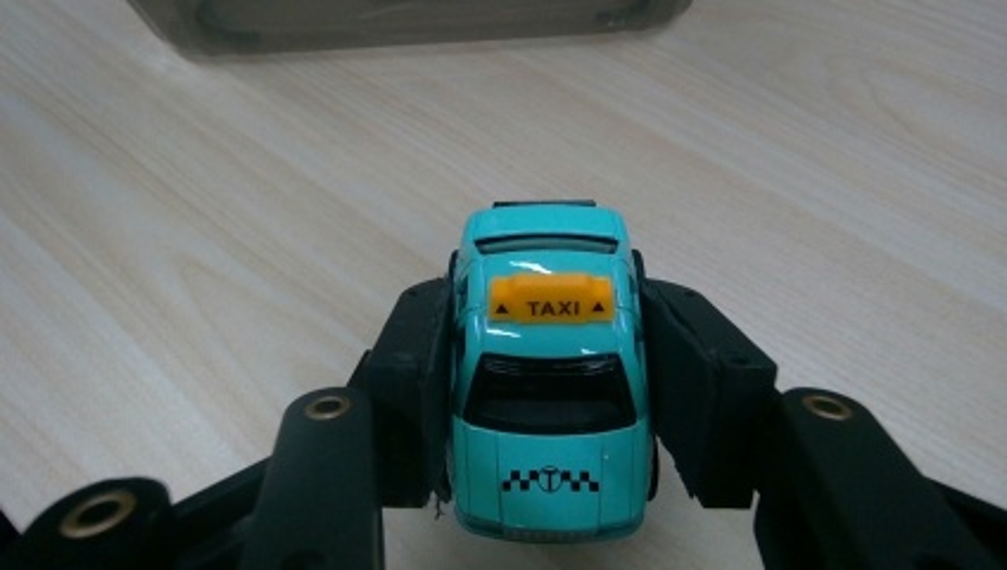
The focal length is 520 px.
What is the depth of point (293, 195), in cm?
15.6
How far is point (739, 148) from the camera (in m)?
0.164
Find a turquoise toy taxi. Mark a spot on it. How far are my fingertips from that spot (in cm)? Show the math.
Where the fingertips would meet: pixel (542, 324), depth ≈ 11.2 cm
Turquoise toy taxi: pixel (547, 381), depth ≈ 8.3 cm
Forward = object depth − fingertip depth = 8.3 − 11.2 = -2.9 cm
Right of the fingertips ≈ -0.2 cm
Down from the fingertips ≈ 0.7 cm
Straight-line distance = √(forward² + right² + down²) = √((-2.9)² + (-0.2)² + 0.7²) = 3.0 cm
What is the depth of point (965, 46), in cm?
18.6
